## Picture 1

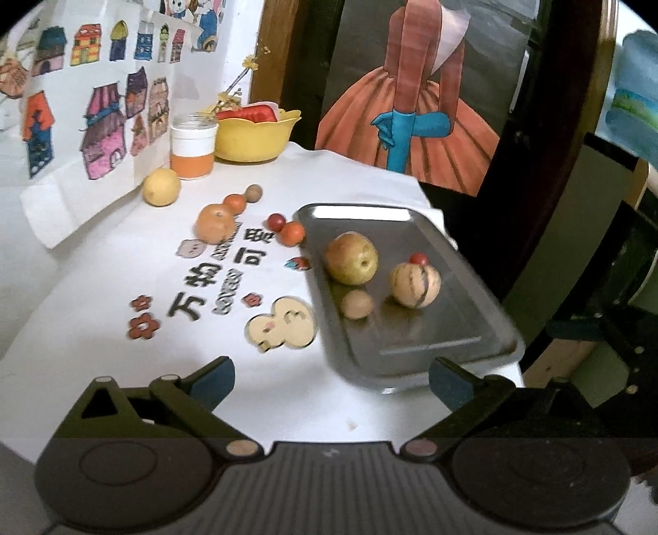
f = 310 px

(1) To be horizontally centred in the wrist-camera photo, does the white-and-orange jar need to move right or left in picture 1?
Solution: Right.
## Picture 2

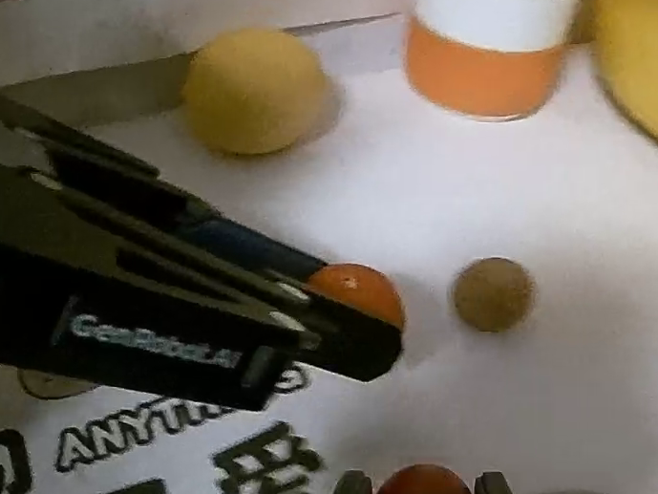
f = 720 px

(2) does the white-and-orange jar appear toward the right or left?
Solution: Right.
